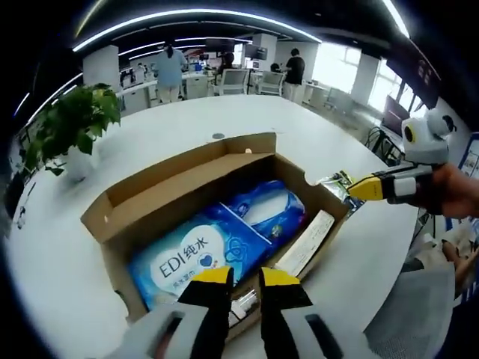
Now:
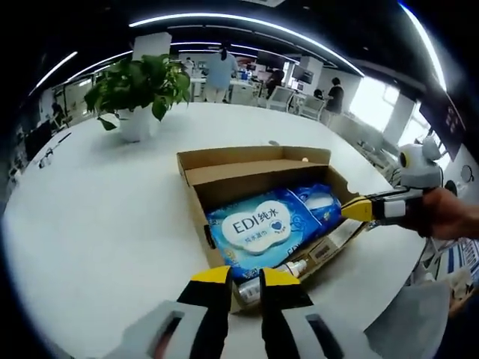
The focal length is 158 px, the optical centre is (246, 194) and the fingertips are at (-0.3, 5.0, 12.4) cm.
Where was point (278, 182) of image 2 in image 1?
[208, 197]
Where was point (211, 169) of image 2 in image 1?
[136, 199]
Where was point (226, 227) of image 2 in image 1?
[154, 271]
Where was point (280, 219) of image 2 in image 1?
[210, 251]
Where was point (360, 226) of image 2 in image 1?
[332, 227]
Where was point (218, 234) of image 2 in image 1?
[147, 280]
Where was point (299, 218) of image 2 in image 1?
[237, 242]
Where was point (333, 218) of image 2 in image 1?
[288, 228]
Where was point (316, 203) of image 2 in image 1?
[263, 212]
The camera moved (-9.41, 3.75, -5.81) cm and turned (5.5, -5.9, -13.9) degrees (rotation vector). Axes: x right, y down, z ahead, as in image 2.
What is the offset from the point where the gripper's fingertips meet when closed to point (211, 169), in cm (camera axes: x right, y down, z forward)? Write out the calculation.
Same point in image 1: (136, 199)
Lens distortion: too large to triangulate
Depth ≈ 30.2 cm
Right of the camera ≈ -6.9 cm
Down from the camera ≈ -5.0 cm
Offset = (right, down, depth) - fingertips = (-6.9, -5.0, 30.2) - (-0.3, 5.0, 12.4) = (-6.6, -10.0, 17.8) cm
Would closing now pinch that exact spot? no
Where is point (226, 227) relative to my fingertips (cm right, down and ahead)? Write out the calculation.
Same point in image 1: (154, 271)
Lens distortion: too large to triangulate
Depth ≈ 21.9 cm
Right of the camera = (x - centre x) · depth / focal length = (226 - 246) · 21.9 / 158 = -2.8 cm
Down from the camera = (y - centre y) · depth / focal length = (227 - 194) · 21.9 / 158 = 4.6 cm
Offset = (right, down, depth) - fingertips = (-2.8, 4.6, 21.9) - (-0.3, 5.0, 12.4) = (-2.5, -0.4, 9.5) cm
Would closing now pinch that exact spot? no
